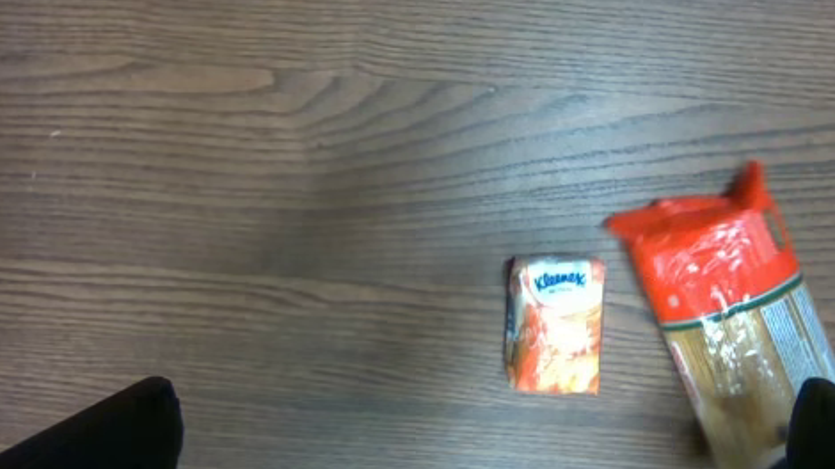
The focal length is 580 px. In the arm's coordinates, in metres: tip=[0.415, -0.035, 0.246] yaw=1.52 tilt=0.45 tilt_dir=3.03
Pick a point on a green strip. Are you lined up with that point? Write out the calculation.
Green strip: at (795, 283)
Spot straight below the gripper: (460, 263)
Gap right in the picture ≈ 0.191 m
Gap up in the picture ≈ -0.007 m
Picture right, in the arm's axes = (cos(yaw), sin(yaw)) = (cos(1.52), sin(1.52)) = (0.051, 0.999)
Picture up, in the arm's axes = (-sin(yaw), cos(yaw)) = (-0.999, 0.051)
Move = gap right × picture right + gap up × picture up = 0.191 × (0.051, 0.999) + (-0.007) × (-0.999, 0.051) = (0.017, 0.190) m
Goal = tip + move = (0.415, -0.035) + (0.017, 0.190) = (0.432, 0.155) m
Distance to move = √(0.017² + 0.190²) = 0.191 m
Lined up (within 0.02 m)? 0.191 ≥ 0.02, so no
